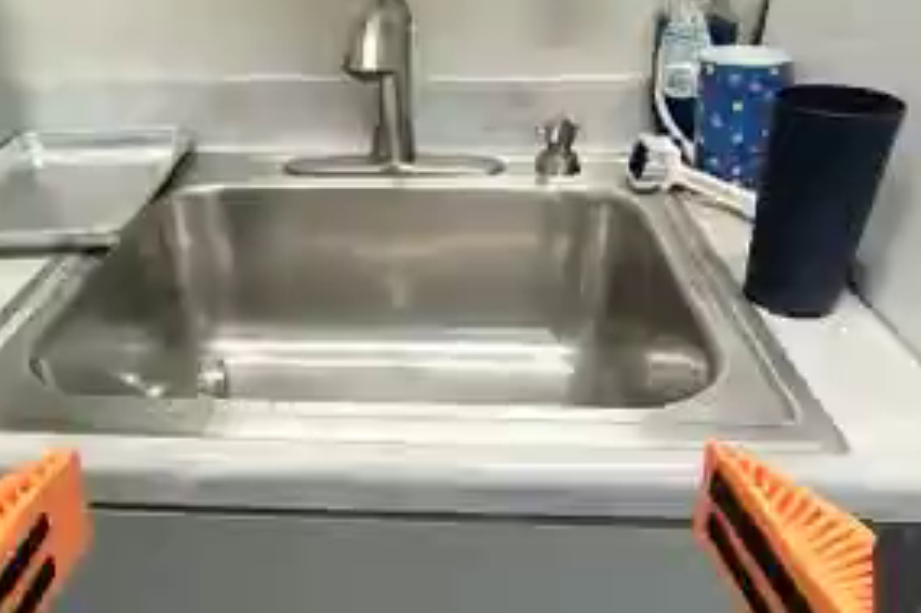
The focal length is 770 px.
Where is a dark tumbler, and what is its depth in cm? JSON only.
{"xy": [831, 131], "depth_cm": 54.7}
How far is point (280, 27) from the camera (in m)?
0.967
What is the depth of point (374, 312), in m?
0.947
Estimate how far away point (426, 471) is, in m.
0.487
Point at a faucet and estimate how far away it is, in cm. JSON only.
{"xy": [377, 56], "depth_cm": 67.6}
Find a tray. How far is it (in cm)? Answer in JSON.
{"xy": [47, 189], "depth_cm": 87.6}
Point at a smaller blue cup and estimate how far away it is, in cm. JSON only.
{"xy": [747, 76], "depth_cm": 78.4}
